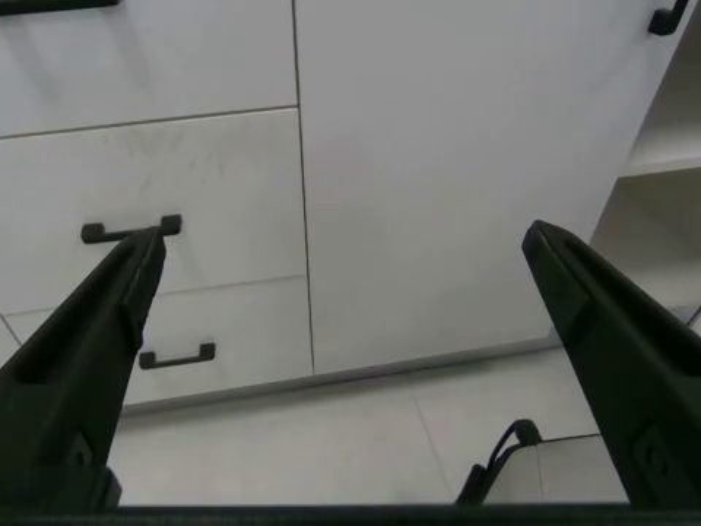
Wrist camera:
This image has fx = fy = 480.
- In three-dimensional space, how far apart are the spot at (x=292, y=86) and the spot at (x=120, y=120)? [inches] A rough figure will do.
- About 6 in.
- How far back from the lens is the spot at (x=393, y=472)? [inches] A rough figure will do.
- About 28 in.
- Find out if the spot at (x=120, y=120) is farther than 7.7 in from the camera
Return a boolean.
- True
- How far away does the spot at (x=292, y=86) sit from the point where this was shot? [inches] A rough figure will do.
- About 17 in.
